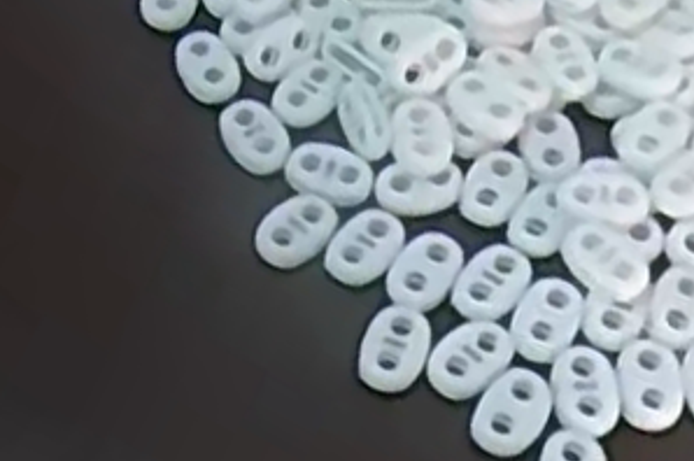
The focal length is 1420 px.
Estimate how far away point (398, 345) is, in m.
0.33
